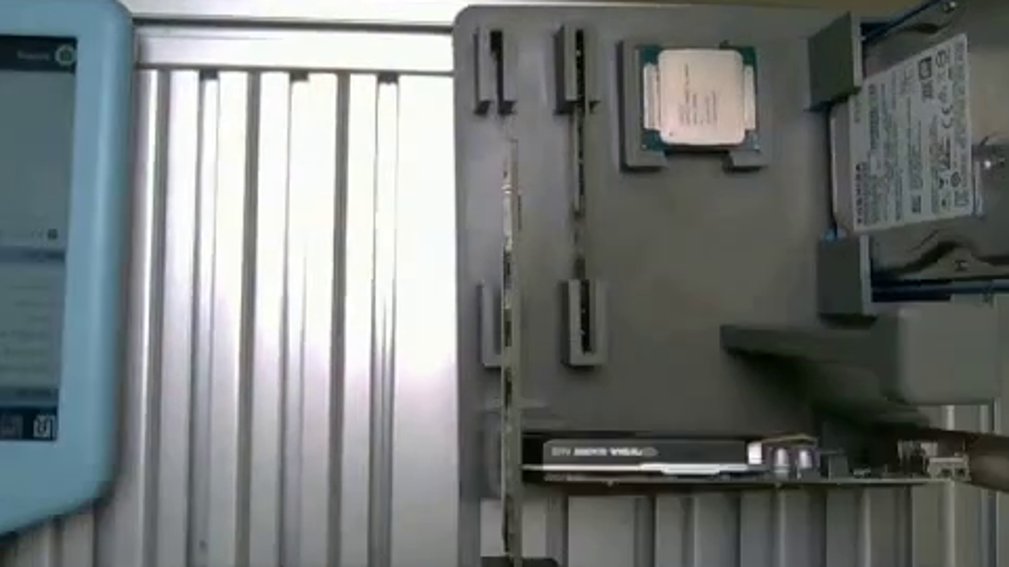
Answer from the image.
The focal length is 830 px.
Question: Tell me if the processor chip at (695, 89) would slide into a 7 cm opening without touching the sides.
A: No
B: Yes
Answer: B

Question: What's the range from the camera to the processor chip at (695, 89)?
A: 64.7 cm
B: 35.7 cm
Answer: B

